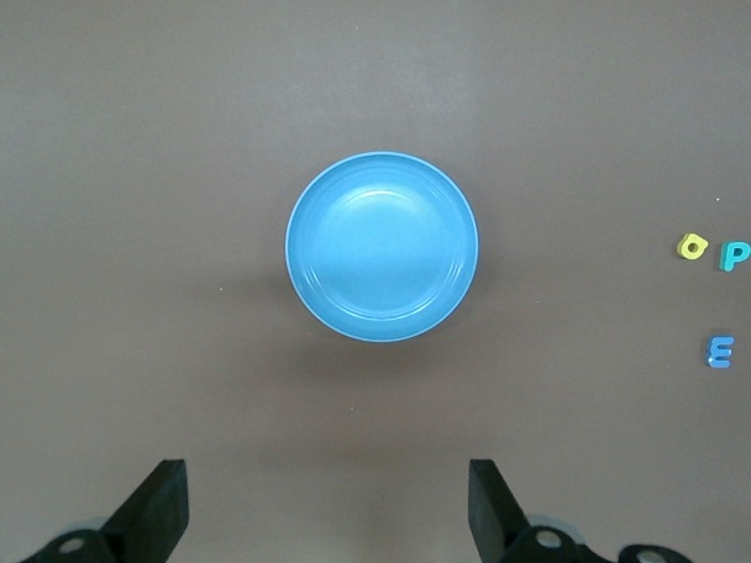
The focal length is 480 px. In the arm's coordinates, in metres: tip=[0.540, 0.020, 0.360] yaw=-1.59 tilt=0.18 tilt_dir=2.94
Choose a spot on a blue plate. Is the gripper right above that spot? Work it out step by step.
Blue plate: pixel (382, 247)
Where the gripper would land: (359, 260)
Offset right in the picture ≈ 0.024 m
Offset up in the picture ≈ 0.013 m
Picture right, in the arm's axes = (cos(yaw), sin(yaw)) = (cos(-1.59), sin(-1.59)) = (-0.019, -1.000)
Picture up, in the arm's axes = (-sin(yaw), cos(yaw)) = (1.000, -0.019)
Move = offset right · picture right + offset up · picture up = 0.024 · (-0.019, -1.000) + 0.013 · (1.000, -0.019) = (0.013, -0.024) m
Goal = tip + move = (0.540, 0.020) + (0.013, -0.024) = (0.553, -0.004) m
Length of the move = √(0.013² + (-0.024)²) = 0.027 m
Lined up (within 0.02 m)? 0.027 ≥ 0.02, so no
